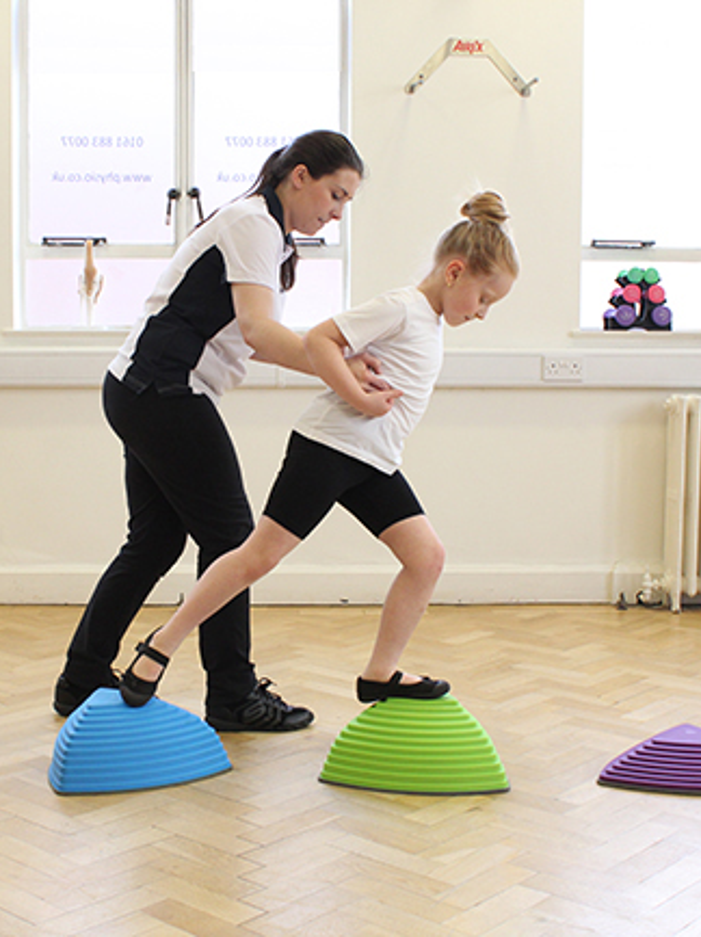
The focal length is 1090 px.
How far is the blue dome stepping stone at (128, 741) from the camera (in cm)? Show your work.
Endpoints: (48, 770), (229, 758)
Actual size ≈ 35.3 cm
Size in the image = √((229 - 48)² + (770 - 758)²) = 181 px
Distance from the camera = focal length · actual size / size in the image = 1090 · 35.3 / 181 = 212.6 cm
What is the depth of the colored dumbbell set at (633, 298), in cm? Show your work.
Endpoints: (602, 315), (672, 315)
Actual size ≈ 26.0 cm
Size in the image = 672 - 602 = 70 px
Distance from the camera = focal length · actual size / size in the image = 1090 · 26.0 / 70 = 404.9 cm
